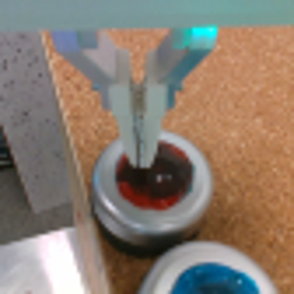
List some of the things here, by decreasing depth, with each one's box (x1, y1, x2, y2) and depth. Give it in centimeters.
silver jar with red top: [91, 133, 214, 248], 18.5 cm
silver jar with blue top: [140, 242, 276, 294], 16.4 cm

